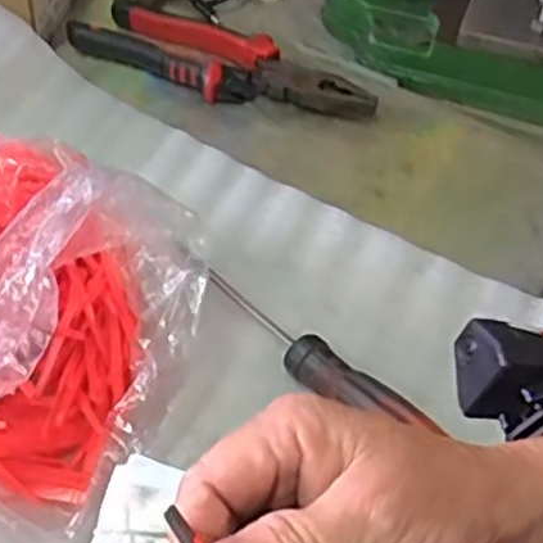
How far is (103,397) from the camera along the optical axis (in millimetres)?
390

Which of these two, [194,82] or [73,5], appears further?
[73,5]

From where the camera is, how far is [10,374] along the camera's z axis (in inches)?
12.49

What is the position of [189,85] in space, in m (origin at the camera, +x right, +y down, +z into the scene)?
(-0.058, -0.132, 0.583)

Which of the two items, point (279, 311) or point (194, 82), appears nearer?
point (279, 311)

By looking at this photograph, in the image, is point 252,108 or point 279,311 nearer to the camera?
point 279,311

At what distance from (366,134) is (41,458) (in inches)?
12.43

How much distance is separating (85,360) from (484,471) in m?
0.213

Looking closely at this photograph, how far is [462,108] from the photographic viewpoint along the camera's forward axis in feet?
1.961

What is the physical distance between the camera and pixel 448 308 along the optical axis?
0.465m

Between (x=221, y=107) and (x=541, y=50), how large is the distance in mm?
218

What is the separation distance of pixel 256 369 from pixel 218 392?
0.076 ft

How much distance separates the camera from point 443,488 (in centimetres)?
24.9

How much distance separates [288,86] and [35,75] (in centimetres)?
17.4

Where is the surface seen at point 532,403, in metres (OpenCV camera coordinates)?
(0.090, 0.046, 0.300)

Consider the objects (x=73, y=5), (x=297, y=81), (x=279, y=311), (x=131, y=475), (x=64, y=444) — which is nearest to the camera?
(x=131, y=475)

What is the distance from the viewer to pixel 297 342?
1.394 ft

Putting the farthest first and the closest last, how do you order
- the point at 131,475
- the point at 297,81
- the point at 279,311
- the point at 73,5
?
the point at 73,5 → the point at 297,81 → the point at 279,311 → the point at 131,475

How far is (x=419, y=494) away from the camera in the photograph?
0.244 meters

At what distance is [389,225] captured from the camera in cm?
50.9

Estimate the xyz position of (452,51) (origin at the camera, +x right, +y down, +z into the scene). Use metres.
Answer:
(0.126, -0.155, 0.600)

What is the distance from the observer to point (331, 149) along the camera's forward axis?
0.559 meters

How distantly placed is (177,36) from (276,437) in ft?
1.418
